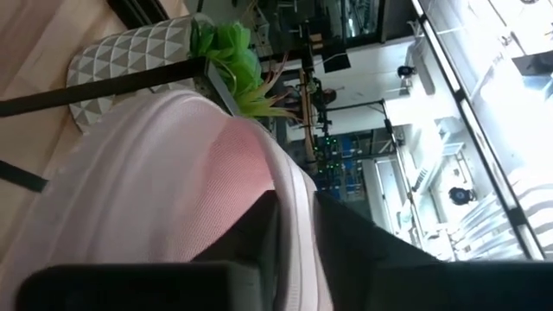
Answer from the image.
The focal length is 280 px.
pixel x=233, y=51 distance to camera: 0.26 m.
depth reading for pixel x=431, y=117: 4.21 m.
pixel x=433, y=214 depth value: 4.11 m.
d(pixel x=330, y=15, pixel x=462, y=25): 2.00 m.
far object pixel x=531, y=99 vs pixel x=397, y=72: Pixel x=397, y=72.
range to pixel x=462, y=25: 3.16 m.
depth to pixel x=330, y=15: 4.54 m.
